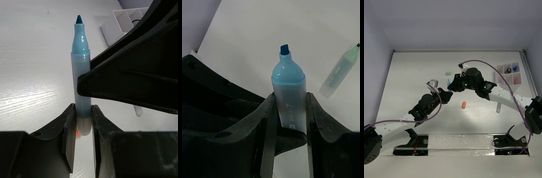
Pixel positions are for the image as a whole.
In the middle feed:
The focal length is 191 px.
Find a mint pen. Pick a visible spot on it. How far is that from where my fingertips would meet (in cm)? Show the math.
Where the fingertips would meet: at (292, 97), depth ~ 14.9 cm
Mint pen: at (340, 71), depth ~ 30.9 cm
Ahead = object depth - fingertip depth = 30.9 - 14.9 = 16.0 cm
Right of the fingertips ~ 7.3 cm
Down from the fingertips ~ -2.1 cm
Total distance = sqrt(ahead**2 + right**2 + down**2) = sqrt(16.0**2 + 7.3**2 + (-2.1)**2) = 17.7 cm
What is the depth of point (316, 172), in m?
0.069
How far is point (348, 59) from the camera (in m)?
0.302
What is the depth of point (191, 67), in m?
0.165
